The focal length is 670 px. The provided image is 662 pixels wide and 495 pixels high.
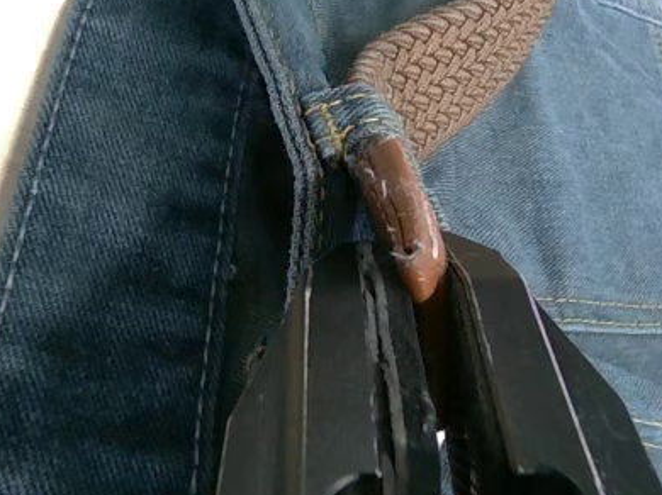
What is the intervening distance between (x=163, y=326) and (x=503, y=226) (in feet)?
0.367

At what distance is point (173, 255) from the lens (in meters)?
0.138

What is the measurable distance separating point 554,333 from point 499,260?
0.012 meters

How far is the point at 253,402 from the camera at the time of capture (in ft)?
0.215

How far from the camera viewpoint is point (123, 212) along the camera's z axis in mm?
139

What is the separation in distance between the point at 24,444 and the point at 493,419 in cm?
8.4

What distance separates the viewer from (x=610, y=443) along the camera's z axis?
6.1cm

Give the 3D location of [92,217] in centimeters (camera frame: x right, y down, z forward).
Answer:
(-4.8, -0.6, 13.7)

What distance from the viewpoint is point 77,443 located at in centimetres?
11.7

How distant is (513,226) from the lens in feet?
0.670

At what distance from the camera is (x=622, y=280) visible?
0.742 feet

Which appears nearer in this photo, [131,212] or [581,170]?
[131,212]

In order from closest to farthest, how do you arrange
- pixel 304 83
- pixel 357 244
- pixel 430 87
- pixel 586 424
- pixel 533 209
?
1. pixel 586 424
2. pixel 357 244
3. pixel 304 83
4. pixel 430 87
5. pixel 533 209

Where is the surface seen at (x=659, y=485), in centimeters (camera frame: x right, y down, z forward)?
(2.9, 2.1, 5.9)

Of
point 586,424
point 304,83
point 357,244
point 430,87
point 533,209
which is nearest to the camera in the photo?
point 586,424

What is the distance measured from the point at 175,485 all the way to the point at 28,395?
0.097 feet

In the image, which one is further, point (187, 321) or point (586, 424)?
point (187, 321)

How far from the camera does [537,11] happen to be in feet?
0.539

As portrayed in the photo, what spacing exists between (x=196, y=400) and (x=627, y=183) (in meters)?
0.195

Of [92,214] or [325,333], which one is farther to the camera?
[92,214]

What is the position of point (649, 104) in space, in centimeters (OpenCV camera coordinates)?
(13.9, -6.2, 28.1)

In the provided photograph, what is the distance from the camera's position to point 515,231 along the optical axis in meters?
0.204
